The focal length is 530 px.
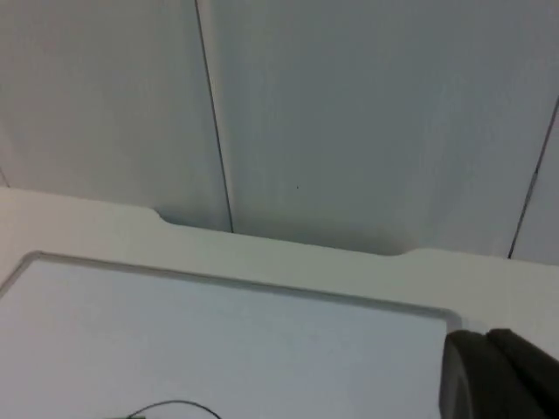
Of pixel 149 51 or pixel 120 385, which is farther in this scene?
pixel 149 51

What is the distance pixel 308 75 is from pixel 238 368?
328 millimetres

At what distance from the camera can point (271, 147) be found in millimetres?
666

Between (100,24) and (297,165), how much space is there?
0.919ft

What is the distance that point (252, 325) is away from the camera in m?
0.63

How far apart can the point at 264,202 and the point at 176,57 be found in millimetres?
229

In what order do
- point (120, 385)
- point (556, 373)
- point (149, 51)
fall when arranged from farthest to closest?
point (149, 51), point (120, 385), point (556, 373)

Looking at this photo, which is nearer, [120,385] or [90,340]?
[120,385]

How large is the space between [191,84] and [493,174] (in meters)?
0.36

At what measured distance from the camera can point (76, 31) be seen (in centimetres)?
62.1

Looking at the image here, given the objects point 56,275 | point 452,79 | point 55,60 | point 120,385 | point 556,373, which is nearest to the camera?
point 556,373

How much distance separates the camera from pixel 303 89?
0.59 m

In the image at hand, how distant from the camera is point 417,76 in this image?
0.54 meters

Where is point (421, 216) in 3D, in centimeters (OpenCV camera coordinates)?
(18.4, -1.0, 68.6)

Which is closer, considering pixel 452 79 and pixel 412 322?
pixel 452 79

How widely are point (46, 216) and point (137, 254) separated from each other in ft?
0.60

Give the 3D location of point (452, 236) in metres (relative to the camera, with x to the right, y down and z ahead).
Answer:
(0.227, 0.016, 0.697)

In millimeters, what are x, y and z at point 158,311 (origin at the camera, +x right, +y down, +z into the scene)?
(-147, 106, 654)

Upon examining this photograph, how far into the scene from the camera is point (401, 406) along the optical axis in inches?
21.19

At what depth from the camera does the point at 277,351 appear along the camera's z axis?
1.959 ft

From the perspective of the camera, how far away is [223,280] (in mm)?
688

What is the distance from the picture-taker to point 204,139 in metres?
0.69

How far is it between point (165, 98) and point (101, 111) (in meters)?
0.10
